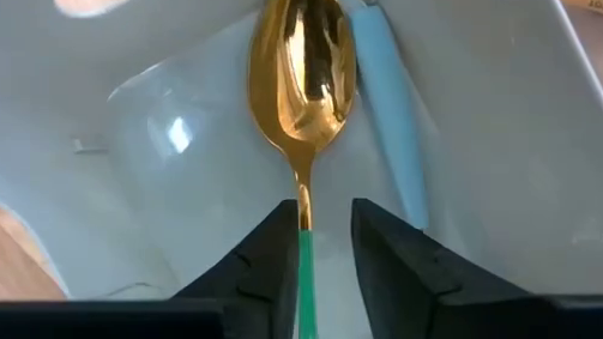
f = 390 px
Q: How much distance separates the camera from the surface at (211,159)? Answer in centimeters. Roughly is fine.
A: ~16 cm.
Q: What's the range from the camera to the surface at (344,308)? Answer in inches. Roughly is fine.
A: ~7 in.
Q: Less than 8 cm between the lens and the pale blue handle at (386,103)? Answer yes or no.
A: No.
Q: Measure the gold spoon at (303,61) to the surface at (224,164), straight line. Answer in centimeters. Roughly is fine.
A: ~5 cm.
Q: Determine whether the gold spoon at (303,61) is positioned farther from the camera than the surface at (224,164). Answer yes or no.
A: No.
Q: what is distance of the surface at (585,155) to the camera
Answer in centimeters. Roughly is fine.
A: ~10 cm.
